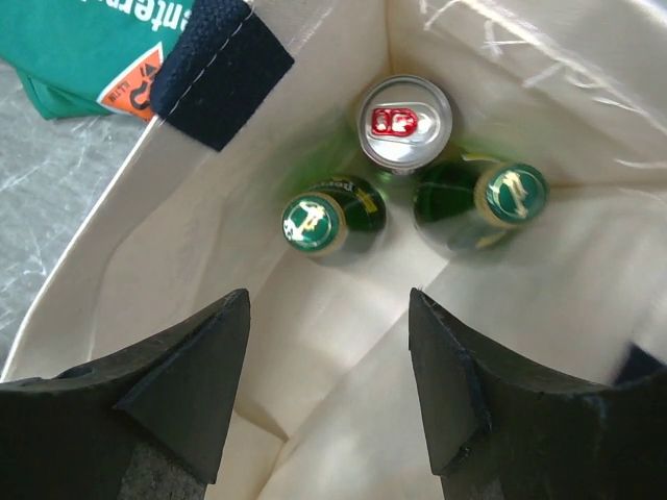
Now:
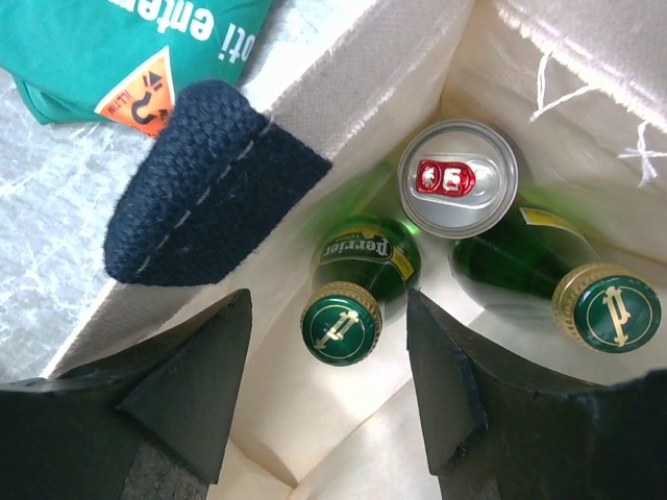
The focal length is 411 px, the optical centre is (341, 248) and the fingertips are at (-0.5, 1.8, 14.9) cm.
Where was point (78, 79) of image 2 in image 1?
[82, 72]
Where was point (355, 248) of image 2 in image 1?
[326, 185]
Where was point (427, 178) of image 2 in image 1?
[380, 123]
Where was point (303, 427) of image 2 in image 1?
[292, 384]
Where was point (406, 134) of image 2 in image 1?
[361, 89]
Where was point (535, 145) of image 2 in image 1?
[462, 89]
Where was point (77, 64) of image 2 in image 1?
[81, 58]
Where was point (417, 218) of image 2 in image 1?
[374, 156]
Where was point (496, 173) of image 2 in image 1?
[434, 115]
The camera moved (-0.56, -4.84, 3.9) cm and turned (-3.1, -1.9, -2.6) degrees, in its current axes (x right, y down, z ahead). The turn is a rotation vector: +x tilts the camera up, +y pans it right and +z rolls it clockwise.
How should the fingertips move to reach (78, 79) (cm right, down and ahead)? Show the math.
Same point in image 1: (82, 72)
Lens distortion: small
Without the rotation = (82, 72) rotated by (3.1, 1.9, 2.6) degrees = (103, 37)
Disparity in y = 37 − 79 = -42 px
Pixels from centre = 37 − 248 = -211 px
Depth = (focal length × move down − pixels from centre × move ahead) ÷ disparity = (411 × (-4.84) − (-211) × 3.9) ÷ (-42) = (-1989.24 − (-822.9)) ÷ (-42) = -1166.34 ÷ (-42) = 27.8 cm
Right of the camera ≈ -18.0 cm
Down from the camera ≈ -11.6 cm
From the fingertips = (right, down, depth) − fingertips = (-18.0, -11.6, 27.8) − (-0.5, 1.8, 14.9) = (-17.5, -13.4, 12.9) cm
Is that point where the fingertips would close? no
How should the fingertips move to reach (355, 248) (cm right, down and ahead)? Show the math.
Same point in image 1: (326, 185)
Lens distortion: small
Without the rotation = (326, 185) rotated by (3.1, 1.9, 2.6) degrees = (343, 162)
Disparity in y = 162 − 248 = -86 px
Pixels from centre = 162 − 248 = -86 px
Depth = (focal length × move down − pixels from centre × move ahead) ÷ disparity = (411 × (-4.84) − (-86) × 3.9) ÷ (-86) = (-1989.24 − (-335.4)) ÷ (-86) = -1653.84 ÷ (-86) = 19.2 cm
Right of the camera = (x − centre x) × depth ÷ focal length = (355 − 341) × 19.2 ÷ 411 = 0.7 cm
Down from the camera = (y − centre y) × depth ÷ focal length = (248 − 248) × 19.2 ÷ 411 = 0.0 cm
From the fingertips = (right, down, depth) − fingertips = (0.7, 0.0, 19.2) − (-0.5, 1.8, 14.9) = (1.2, -1.8, 4.3) cm
Is that point where the fingertips would close? no
